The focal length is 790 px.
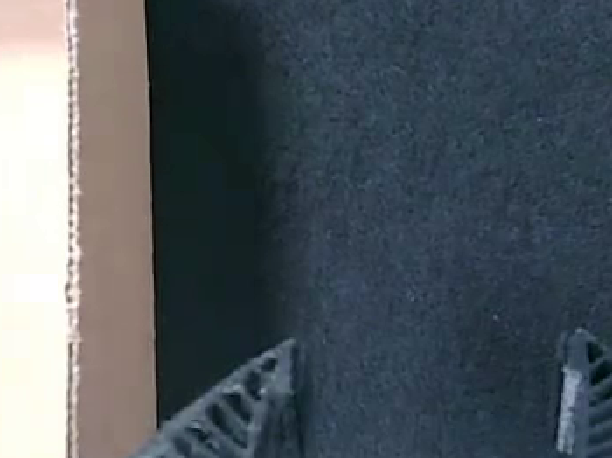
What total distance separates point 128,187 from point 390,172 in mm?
59

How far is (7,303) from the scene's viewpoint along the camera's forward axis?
19.6cm

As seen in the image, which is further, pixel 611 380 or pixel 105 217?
pixel 105 217

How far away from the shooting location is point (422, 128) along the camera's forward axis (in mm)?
188

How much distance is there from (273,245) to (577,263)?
0.070m

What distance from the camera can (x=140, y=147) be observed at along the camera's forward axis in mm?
191

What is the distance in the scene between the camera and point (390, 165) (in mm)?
187

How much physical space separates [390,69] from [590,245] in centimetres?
6.4

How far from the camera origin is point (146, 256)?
0.611 feet

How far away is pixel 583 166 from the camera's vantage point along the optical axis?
180mm

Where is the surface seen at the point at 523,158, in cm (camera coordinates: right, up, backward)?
(5.1, 1.7, -18.3)

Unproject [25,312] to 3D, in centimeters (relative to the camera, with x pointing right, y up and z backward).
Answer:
(-6.6, -2.0, -19.5)

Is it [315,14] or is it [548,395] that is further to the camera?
[315,14]

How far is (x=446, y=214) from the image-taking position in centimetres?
18.1

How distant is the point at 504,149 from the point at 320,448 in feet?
0.264

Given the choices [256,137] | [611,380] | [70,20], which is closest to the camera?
[611,380]

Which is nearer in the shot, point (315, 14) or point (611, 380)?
point (611, 380)

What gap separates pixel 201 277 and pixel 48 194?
4.6 cm

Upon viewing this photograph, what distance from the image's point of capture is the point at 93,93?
0.164 meters

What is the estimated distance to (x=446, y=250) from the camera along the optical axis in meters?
0.179

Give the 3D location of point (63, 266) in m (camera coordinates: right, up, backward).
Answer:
(-0.058, -0.009, -0.197)

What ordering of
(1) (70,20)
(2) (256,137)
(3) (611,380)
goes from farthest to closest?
(2) (256,137), (1) (70,20), (3) (611,380)
